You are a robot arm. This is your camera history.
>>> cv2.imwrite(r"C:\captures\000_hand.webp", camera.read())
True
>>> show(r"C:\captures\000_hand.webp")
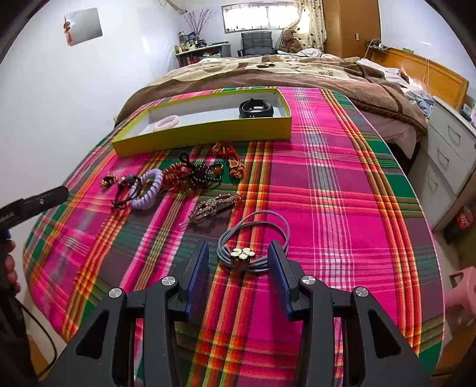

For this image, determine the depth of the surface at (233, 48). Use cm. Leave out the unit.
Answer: 212.6
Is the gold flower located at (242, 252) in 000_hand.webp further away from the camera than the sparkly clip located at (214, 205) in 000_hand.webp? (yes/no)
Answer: no
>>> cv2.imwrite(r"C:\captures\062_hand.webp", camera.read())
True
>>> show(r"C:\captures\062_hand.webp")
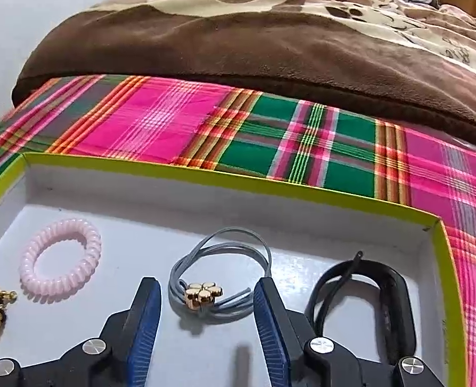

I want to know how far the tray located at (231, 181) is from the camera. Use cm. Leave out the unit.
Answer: 17.0
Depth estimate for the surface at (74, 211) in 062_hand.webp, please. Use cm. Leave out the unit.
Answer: 18.8
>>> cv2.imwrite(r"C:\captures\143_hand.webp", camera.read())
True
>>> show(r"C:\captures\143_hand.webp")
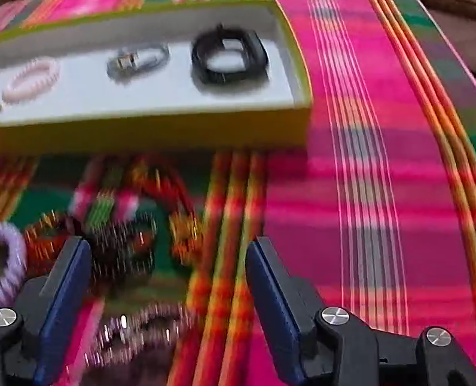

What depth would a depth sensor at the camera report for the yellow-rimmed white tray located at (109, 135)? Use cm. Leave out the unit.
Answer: 20.0
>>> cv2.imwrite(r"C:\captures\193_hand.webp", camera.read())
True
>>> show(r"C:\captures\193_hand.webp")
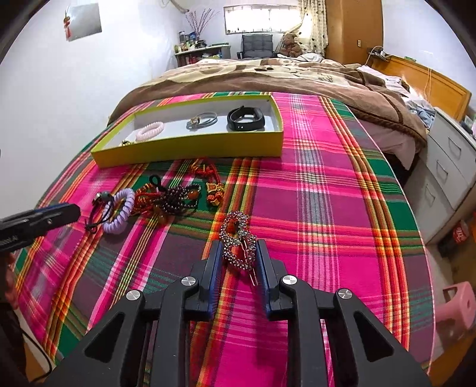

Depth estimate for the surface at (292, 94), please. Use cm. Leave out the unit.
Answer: 37.9
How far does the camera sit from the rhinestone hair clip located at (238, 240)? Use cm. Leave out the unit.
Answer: 13.0
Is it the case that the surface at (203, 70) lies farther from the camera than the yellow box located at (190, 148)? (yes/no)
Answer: yes
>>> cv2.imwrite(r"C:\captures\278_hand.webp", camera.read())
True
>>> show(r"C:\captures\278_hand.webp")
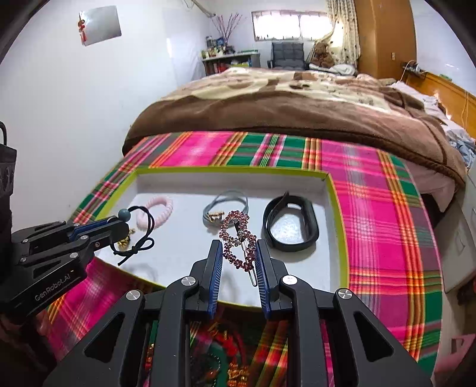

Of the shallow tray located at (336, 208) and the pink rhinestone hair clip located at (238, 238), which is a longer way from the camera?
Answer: shallow tray
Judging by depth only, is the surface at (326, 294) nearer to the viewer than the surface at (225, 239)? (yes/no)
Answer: yes
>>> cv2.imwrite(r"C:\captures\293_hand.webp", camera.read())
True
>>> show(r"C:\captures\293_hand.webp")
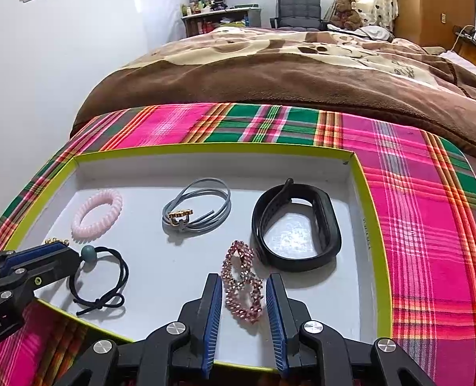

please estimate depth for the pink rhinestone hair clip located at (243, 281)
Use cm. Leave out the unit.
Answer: 13.0
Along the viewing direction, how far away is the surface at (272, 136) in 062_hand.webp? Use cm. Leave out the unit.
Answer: 24.7
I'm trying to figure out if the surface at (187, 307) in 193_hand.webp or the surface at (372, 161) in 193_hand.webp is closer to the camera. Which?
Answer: surface at (187, 307) in 193_hand.webp
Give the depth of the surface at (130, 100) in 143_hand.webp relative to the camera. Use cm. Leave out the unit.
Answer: 24.6
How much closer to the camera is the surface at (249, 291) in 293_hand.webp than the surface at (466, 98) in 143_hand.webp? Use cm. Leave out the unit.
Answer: 11.6
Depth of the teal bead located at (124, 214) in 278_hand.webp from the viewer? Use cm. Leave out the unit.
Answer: 15.1
